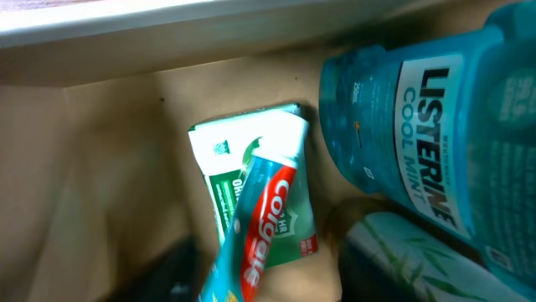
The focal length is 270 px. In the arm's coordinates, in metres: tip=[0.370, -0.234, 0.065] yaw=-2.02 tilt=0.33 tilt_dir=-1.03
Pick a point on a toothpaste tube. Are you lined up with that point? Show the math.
Toothpaste tube: pixel (231, 283)
Going straight down, the gripper lands at: (256, 220)
Error right in the picture: about -0.012 m
Error up in the picture: about -0.026 m
Picture right, in the arm's axes = (cos(yaw), sin(yaw)) = (cos(-2.02), sin(-2.02)) = (-0.434, -0.901)
Picture up, in the arm's axes = (-sin(yaw), cos(yaw)) = (0.901, -0.434)
Move = error right * picture right + error up * picture up = -0.012 * (-0.434, -0.901) + (-0.026) * (0.901, -0.434) = (-0.018, 0.022) m
Goal = tip + move = (0.370, -0.234) + (-0.018, 0.022) = (0.352, -0.212) m
Distance to move = sqrt((-0.018)^2 + 0.022^2) = 0.028 m
Lined up (within 0.02 m)? 0.028 >= 0.02, so no
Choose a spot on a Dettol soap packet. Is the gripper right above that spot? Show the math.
Dettol soap packet: pixel (226, 137)
Going straight down, the gripper lands at: (256, 220)
Error right in the picture: about -0.012 m
Error up in the picture: about 0.033 m
Picture right, in the arm's axes = (cos(yaw), sin(yaw)) = (cos(-2.02), sin(-2.02)) = (-0.434, -0.901)
Picture up, in the arm's axes = (-sin(yaw), cos(yaw)) = (0.901, -0.434)
Move = error right * picture right + error up * picture up = -0.012 * (-0.434, -0.901) + 0.033 * (0.901, -0.434) = (0.035, -0.004) m
Goal = tip + move = (0.370, -0.234) + (0.035, -0.004) = (0.405, -0.238) m
Distance to move = sqrt(0.035^2 + (-0.004)^2) = 0.035 m
Lined up (within 0.02 m)? 0.035 >= 0.02, so no
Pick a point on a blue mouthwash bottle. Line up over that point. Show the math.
Blue mouthwash bottle: pixel (388, 111)
Going straight down, the gripper lands at: (256, 220)
Error right in the picture: about 0.043 m
Error up in the picture: about 0.047 m
Picture right, in the arm's axes = (cos(yaw), sin(yaw)) = (cos(-2.02), sin(-2.02)) = (-0.434, -0.901)
Picture up, in the arm's axes = (-sin(yaw), cos(yaw)) = (0.901, -0.434)
Move = error right * picture right + error up * picture up = 0.043 * (-0.434, -0.901) + 0.047 * (0.901, -0.434) = (0.024, -0.059) m
Goal = tip + move = (0.370, -0.234) + (0.024, -0.059) = (0.394, -0.293) m
Distance to move = sqrt(0.024^2 + (-0.059)^2) = 0.064 m
Already lined up (within 0.02 m)? 0.064 >= 0.02, so no
